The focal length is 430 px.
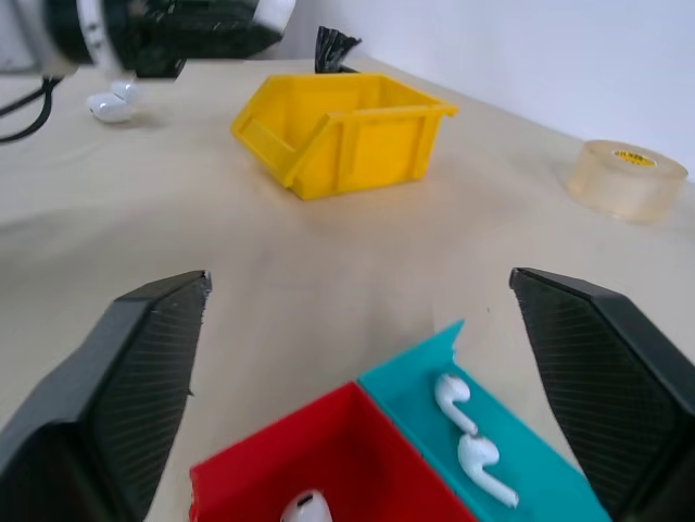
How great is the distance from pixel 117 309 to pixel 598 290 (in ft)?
0.280

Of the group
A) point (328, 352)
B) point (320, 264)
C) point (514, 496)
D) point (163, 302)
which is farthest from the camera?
point (320, 264)

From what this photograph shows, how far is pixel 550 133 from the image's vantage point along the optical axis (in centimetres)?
66.6

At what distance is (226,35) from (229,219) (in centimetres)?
14.1

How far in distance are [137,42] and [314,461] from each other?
0.752 feet

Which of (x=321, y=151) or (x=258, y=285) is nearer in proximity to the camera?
(x=258, y=285)

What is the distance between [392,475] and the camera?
0.570 feet

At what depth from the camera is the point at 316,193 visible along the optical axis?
0.379 m

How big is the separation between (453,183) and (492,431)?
30.6 cm

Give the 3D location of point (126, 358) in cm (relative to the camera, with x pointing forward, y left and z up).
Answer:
(6.3, 3.2, -1.5)

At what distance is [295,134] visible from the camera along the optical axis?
0.456 m

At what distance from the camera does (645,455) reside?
0.061 m

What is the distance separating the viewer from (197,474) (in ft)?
0.480

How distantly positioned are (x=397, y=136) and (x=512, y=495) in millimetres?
305

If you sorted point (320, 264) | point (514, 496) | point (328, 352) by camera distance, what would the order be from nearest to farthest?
point (514, 496) → point (328, 352) → point (320, 264)

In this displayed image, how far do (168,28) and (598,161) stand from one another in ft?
1.431

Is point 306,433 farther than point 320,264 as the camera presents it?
No

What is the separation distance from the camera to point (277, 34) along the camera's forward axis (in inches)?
9.87

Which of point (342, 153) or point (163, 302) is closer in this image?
point (163, 302)

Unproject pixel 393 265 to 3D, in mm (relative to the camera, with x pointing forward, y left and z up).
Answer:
(316, -38, -5)

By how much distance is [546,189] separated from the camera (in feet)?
1.541

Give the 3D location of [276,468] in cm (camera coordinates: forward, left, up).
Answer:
(17.6, 2.7, -8.6)

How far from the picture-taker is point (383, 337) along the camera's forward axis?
0.827 feet
